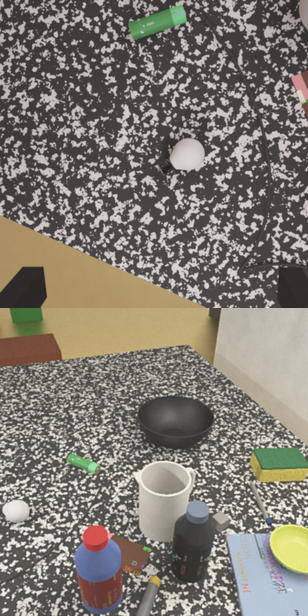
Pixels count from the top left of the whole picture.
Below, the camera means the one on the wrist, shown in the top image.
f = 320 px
Could you work out the distance between the surface at (197,92) and the battery at pixel (158,22)? Use cm. Leave out the unit.
9.7
Is the battery at pixel (158,22) at less than 60 cm from the camera?
yes
Tell me if the bulb at pixel (184,156) is nearer to the camera than 80 cm.
yes
Work out which of the surface at (51,268) and the surface at (108,181) is closer to the camera.
surface at (108,181)
